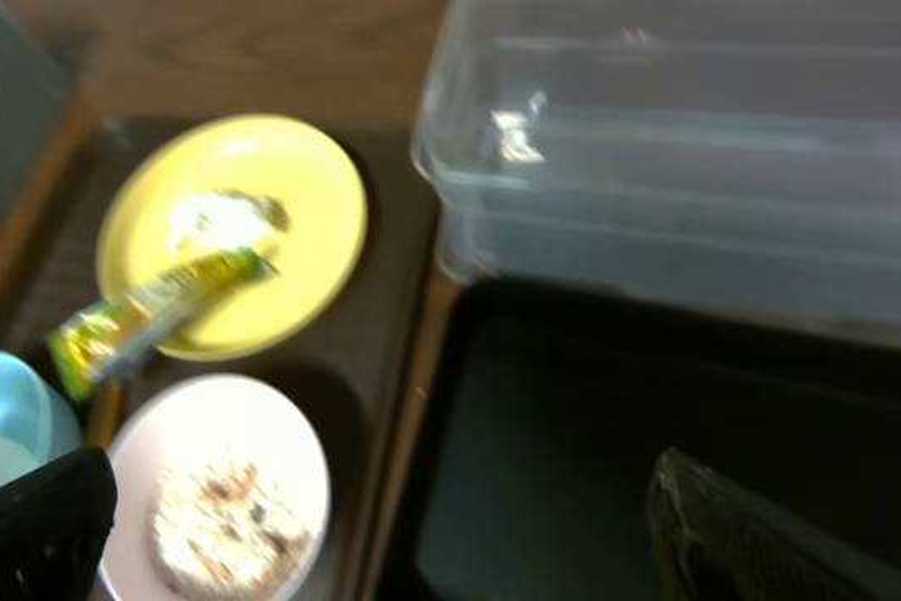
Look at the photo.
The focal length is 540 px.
With respect to the gripper tips, the lateral displacement of the black tray at (588, 381) is 11.6 cm to the right.
With respect to the gripper tips, the lateral displacement of the round yellow plate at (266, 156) is 8.1 cm to the left.
The round yellow plate has a depth from the camera of 39.5 cm.
The depth at the black tray at (588, 381) is 29.5 cm.
